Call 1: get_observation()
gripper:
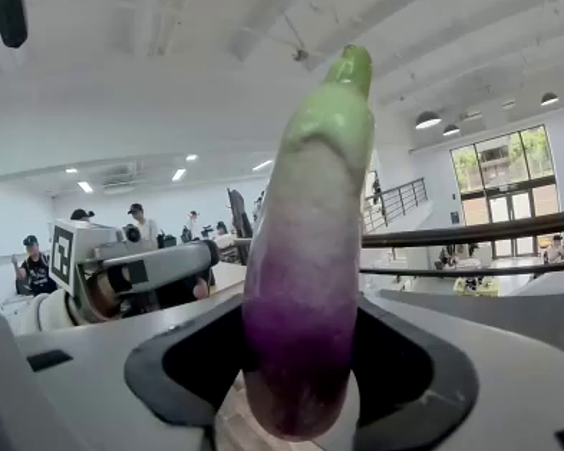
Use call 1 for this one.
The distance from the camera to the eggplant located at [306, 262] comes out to 0.07 m.
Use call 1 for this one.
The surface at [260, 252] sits 0.07 m from the camera.
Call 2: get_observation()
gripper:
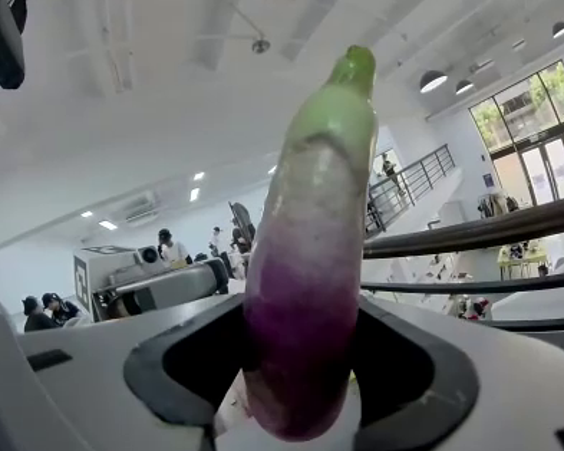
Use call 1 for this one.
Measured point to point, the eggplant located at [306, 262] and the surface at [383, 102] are 5.69 m apart.
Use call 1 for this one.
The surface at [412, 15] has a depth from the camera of 1.86 m.
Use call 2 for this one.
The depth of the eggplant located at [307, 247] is 0.07 m.
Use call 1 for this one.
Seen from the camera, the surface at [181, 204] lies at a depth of 5.64 m.
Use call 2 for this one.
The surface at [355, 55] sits 0.06 m from the camera.
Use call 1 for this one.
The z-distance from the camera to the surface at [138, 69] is 1.77 m.
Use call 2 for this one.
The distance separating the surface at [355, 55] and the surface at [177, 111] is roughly 2.80 m.
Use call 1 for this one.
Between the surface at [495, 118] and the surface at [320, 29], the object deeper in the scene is the surface at [495, 118].
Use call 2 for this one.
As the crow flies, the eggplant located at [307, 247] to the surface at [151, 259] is 0.22 m.
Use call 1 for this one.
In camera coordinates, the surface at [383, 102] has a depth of 4.30 m.
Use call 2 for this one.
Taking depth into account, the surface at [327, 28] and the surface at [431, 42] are 2.40 m apart.
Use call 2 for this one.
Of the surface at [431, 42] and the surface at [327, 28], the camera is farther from the surface at [431, 42].
